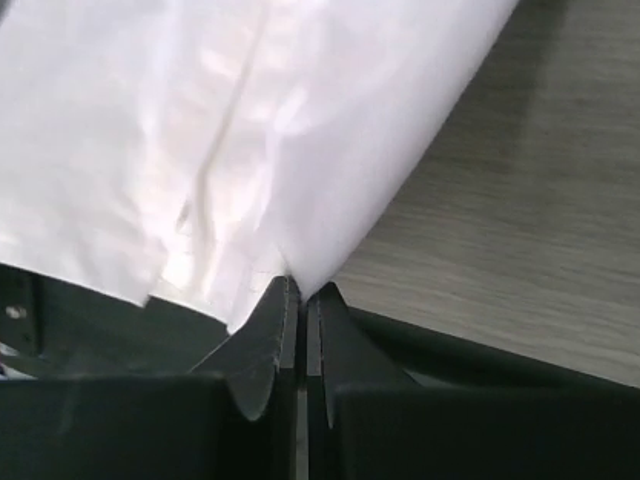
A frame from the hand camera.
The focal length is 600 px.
- the surface at 570,206 depth from viewpoint: 19.8 cm
- the surface at 633,232 depth estimate: 19.0 cm
- the surface at 237,144 camera range: 21.7 cm
- true distance the surface at 432,172 to the surface at 519,213: 3.5 cm
- distance camera to the surface at 295,95: 20.5 cm
